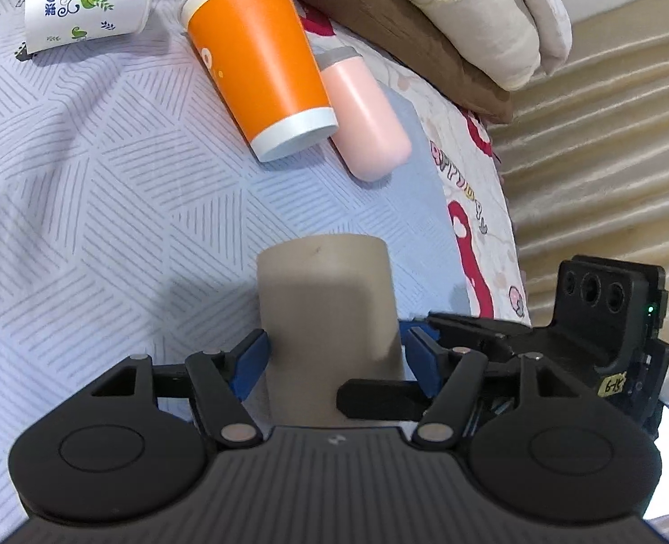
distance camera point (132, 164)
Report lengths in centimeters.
Seen from the camera, point (132, 164) lies at a depth of 15.5 cm.

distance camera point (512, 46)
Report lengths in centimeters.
Seen from the camera, point (512, 46) lies at a depth of 41.9 cm.

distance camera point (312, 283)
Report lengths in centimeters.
Seen from the camera, point (312, 283) lies at a depth of 15.0 cm.

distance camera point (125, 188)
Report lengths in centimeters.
Seen from the camera, point (125, 188) lies at a depth of 15.1 cm.

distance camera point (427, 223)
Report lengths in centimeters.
Seen from the camera, point (427, 223) lies at a depth of 36.4 cm.

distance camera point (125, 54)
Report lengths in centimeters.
Seen from the camera, point (125, 54) lies at a depth of 15.3 cm.

